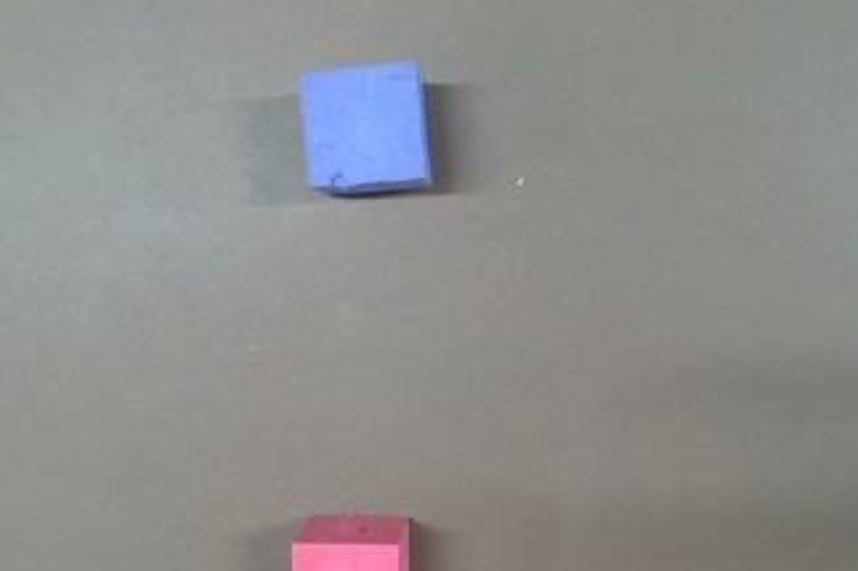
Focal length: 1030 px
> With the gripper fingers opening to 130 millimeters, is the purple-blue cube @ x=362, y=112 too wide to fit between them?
No
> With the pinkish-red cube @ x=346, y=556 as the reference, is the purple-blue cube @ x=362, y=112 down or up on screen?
Up
